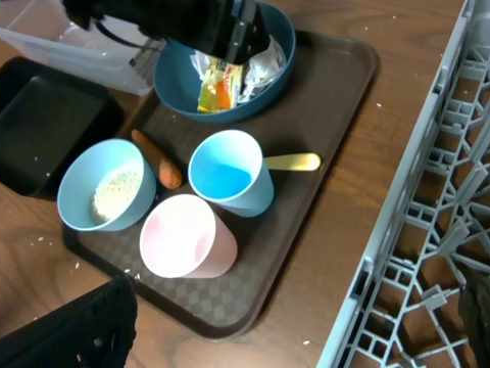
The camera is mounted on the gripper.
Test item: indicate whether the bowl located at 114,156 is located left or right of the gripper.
left
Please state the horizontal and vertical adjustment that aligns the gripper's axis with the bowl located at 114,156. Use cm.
23.5 to the left, 7.8 down
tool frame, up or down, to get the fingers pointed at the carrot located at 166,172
down
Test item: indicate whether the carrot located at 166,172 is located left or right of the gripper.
left
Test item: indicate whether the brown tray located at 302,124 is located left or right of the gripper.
right
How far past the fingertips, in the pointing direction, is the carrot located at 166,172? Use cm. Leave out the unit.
30.8
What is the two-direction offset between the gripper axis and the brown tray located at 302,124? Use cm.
1.1 to the right, 3.8 down
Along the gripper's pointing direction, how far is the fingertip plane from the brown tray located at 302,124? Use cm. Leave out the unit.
35.0
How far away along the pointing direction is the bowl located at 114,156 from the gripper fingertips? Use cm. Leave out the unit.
33.4
